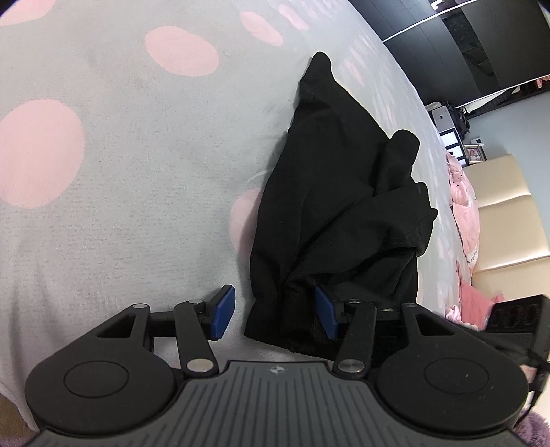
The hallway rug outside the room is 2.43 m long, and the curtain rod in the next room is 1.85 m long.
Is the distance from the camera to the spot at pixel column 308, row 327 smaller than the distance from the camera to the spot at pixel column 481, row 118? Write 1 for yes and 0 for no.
1

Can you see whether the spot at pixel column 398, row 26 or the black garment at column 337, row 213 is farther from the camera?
the spot at pixel column 398, row 26

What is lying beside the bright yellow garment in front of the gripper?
The garment in front of the gripper is black, not bright yellow.

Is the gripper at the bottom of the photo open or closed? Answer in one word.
Open

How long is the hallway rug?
2.43 m

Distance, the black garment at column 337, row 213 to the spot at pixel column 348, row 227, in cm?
2.0 cm

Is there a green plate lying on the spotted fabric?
No, there is no green plate on the spotted fabric.

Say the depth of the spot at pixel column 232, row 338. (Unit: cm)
13.5 cm

